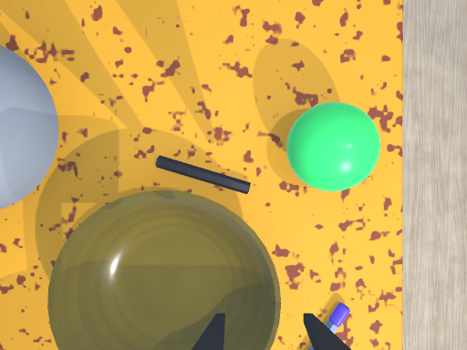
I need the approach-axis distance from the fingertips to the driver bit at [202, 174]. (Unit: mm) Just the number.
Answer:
64
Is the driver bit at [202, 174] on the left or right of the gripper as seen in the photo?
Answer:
left
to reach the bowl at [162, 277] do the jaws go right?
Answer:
no
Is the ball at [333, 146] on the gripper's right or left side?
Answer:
right
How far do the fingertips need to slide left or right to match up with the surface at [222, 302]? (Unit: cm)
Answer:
left: 2.0
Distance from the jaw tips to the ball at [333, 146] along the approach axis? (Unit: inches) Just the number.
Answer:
1.0
